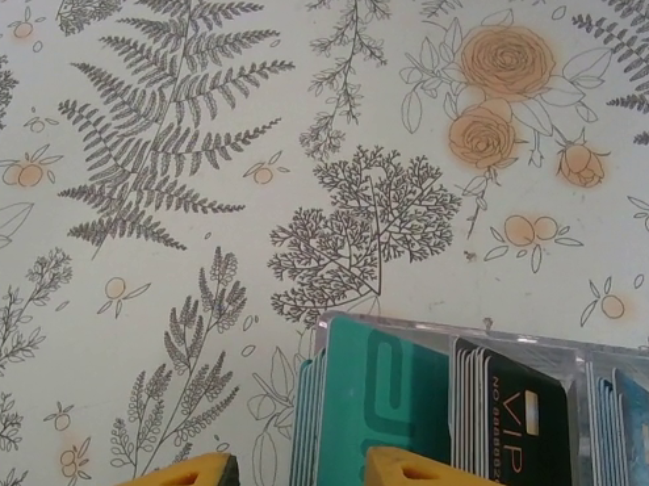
Operator: Relative to the fern-print cloth located at (142, 168), is the camera's pointing error a rightward one?
1. yes
2. no
Robot: 1
Operator: If you cut the photo in half but wanted to keep the part of the fern-print cloth located at (142, 168), which half would you throw away, right or left?
1. left
2. right
Robot: 2
